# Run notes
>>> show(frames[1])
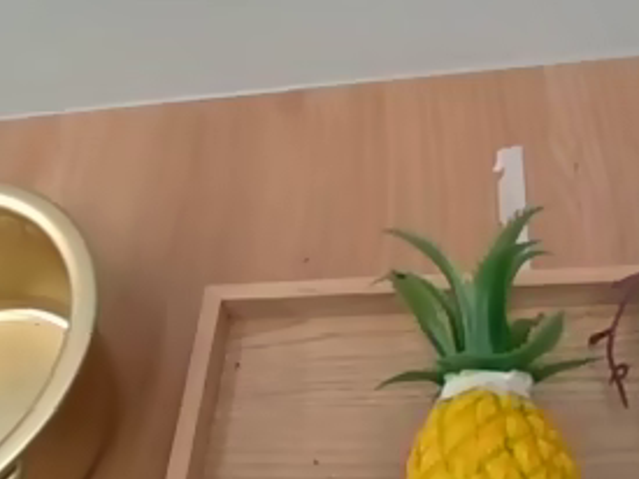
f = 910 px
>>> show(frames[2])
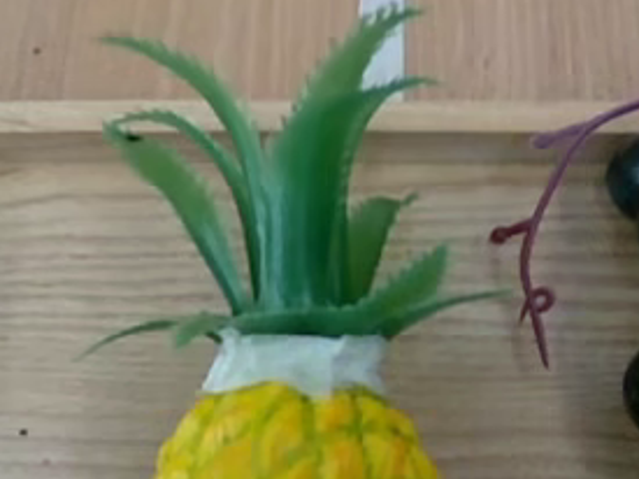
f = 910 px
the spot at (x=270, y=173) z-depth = 15.9cm
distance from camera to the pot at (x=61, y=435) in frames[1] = 33.0cm
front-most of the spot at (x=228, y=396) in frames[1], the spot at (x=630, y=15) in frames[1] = the spot at (x=228, y=396) in frames[1]
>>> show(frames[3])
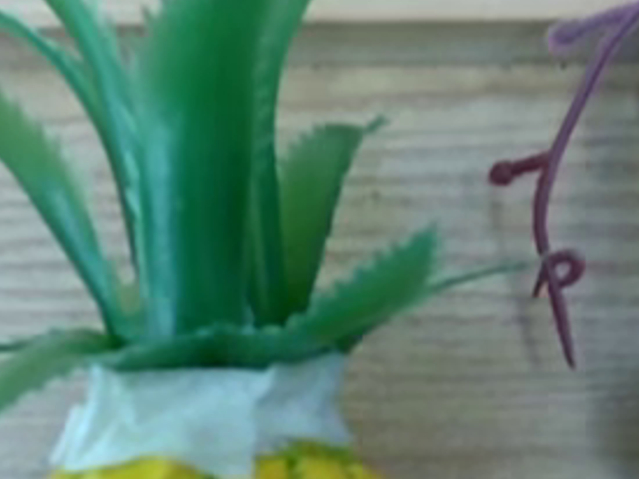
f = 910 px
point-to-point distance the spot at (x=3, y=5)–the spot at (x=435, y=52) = 7.0cm
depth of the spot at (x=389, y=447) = 13.9cm
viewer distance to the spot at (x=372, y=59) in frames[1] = 47.3cm
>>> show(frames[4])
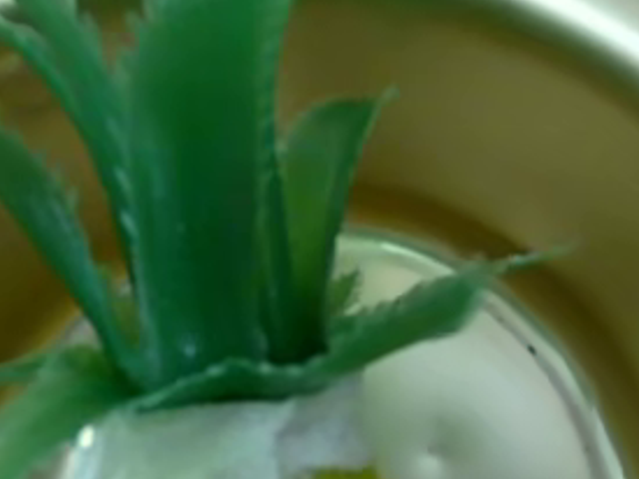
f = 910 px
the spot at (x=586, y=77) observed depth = 11.7cm
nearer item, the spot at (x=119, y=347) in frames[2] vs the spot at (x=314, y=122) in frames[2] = the spot at (x=314, y=122) in frames[2]
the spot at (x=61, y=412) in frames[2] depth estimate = 20.4cm
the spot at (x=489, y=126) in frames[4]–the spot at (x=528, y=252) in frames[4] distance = 2.7cm
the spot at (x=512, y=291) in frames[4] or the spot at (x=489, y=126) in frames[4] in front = the spot at (x=489, y=126) in frames[4]
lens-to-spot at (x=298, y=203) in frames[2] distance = 15.8cm
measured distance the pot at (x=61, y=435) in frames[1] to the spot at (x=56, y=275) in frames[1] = 8.4cm
